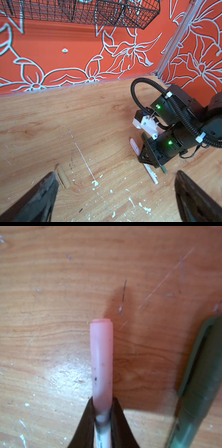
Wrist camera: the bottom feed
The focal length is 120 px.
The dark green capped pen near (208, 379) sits 7 cm from the gripper's fingertips.
